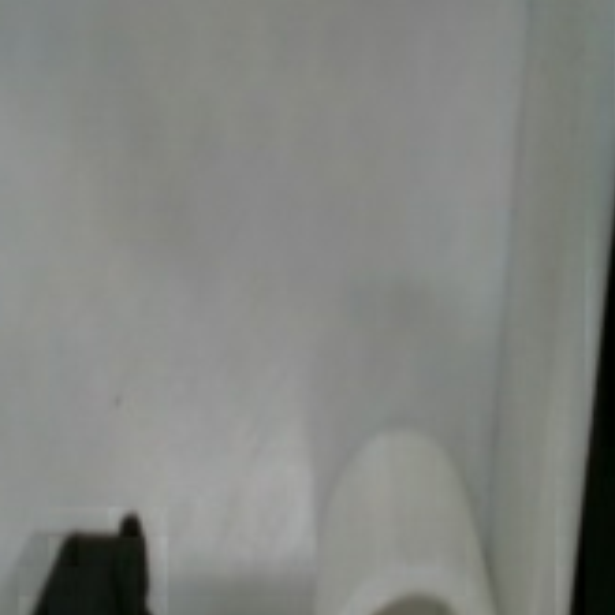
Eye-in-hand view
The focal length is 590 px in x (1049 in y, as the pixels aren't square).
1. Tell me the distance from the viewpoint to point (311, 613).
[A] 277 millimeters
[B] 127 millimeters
B
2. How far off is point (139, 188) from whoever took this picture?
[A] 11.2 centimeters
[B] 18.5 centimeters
A
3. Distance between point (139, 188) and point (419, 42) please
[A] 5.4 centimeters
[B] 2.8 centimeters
A
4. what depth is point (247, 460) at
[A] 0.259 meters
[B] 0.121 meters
B
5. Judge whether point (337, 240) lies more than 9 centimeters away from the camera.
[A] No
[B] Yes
B
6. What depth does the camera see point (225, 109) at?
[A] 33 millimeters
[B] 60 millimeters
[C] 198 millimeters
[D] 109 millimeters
D
